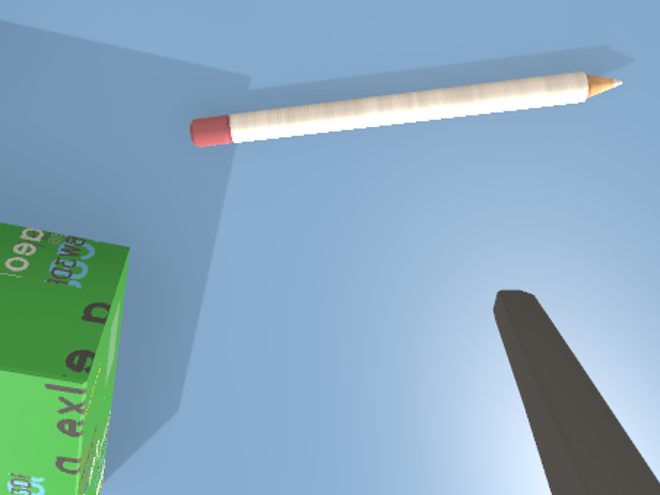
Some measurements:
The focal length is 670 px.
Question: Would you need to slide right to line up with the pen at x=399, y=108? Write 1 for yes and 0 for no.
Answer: 1

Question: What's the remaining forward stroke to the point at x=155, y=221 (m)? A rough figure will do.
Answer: 0.09 m

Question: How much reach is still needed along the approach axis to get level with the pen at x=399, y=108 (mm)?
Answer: 76 mm

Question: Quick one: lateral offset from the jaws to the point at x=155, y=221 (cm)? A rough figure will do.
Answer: left: 3 cm

